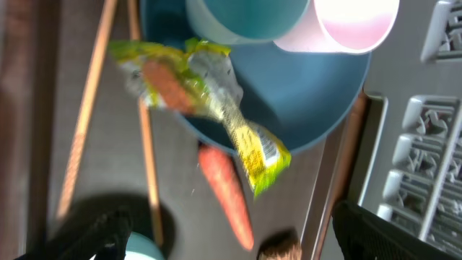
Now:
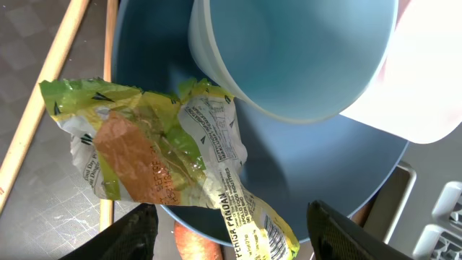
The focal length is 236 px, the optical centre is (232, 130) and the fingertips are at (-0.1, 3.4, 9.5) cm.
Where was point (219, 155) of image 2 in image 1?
[219, 84]
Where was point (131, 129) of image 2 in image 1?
[160, 67]
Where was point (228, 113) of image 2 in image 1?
[225, 64]
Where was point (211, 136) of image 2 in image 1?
[212, 73]
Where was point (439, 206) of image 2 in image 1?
[407, 119]
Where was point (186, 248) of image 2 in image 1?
[209, 168]
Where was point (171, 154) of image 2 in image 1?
[186, 84]
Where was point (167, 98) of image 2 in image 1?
[179, 51]
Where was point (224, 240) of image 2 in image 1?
[230, 146]
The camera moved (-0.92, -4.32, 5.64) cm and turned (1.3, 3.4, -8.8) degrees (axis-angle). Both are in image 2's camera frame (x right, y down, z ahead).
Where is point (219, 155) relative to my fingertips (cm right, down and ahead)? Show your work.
Match in image 1: (219, 84)
Lens distortion: small
With the camera's turn undone = (219, 84) rotated by (-1.3, -3.4, 8.8) degrees = (212, 87)
Shift in y = 87 - 155 = -68 px
Pixels from centre = 87 - 130 = -43 px
Depth = (focal length × move down - pixels from centre × move ahead) / shift = (236 × (-4.32) - (-43) × 5.64) / (-68) = (-1019.52 - (-242.52)) / (-68) = -777 / (-68) = 11.4 cm
Right of the camera = (x - centre x) × depth / focal length = (219 - 232) × 11.4 / 236 = -0.6 cm
Down from the camera = (y - centre y) × depth / focal length = (155 - 130) × 11.4 / 236 = 1.2 cm
Offset = (right, down, depth) - fingertips = (-0.6, 1.2, 11.4) - (-0.1, 3.4, 9.5) = (-0.5, -2.2, 1.9) cm
If I closed now, would that point be between the fingertips? no
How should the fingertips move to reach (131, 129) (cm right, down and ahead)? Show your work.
Match in image 1: (160, 67)
Lens distortion: small
With the camera's turn undone = (160, 67) rotated by (-1.3, -3.4, 8.8) degrees = (155, 60)
Shift in y = 60 - 129 = -69 px
Pixels from centre = 60 - 130 = -70 px
Depth = (focal length × move down - pixels from centre × move ahead) / shift = (236 × (-4.32) - (-70) × 5.64) / (-69) = (-1019.52 - (-394.8)) / (-69) = -624.72 / (-69) = 9.1 cm
Right of the camera = (x - centre x) × depth / focal length = (131 - 232) × 9.1 / 236 = -3.9 cm
Down from the camera = (y - centre y) × depth / focal length = (129 - 130) × 9.1 / 236 = 0.0 cm
Offset = (right, down, depth) - fingertips = (-3.9, 0.0, 9.1) - (-0.1, 3.4, 9.5) = (-3.8, -3.4, -0.4) cm
If I closed now, would that point be between the fingertips? no
